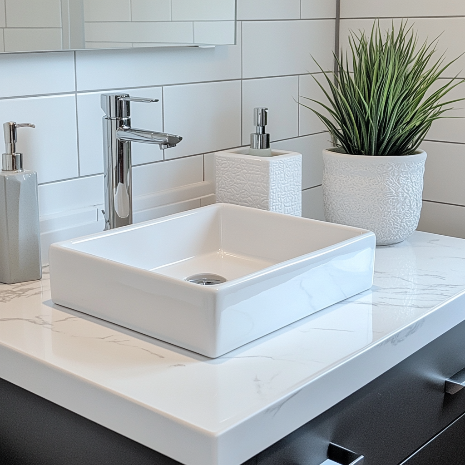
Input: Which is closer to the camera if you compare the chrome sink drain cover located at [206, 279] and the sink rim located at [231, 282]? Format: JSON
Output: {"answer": "sink rim"}
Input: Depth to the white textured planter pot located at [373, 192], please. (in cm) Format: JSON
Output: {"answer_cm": 160.0}
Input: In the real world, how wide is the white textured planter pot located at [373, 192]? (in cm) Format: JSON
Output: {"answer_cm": 16.3}
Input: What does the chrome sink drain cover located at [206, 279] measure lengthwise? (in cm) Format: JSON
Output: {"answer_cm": 6.1}
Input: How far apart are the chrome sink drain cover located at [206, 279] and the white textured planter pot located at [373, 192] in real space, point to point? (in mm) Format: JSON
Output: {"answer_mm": 322}
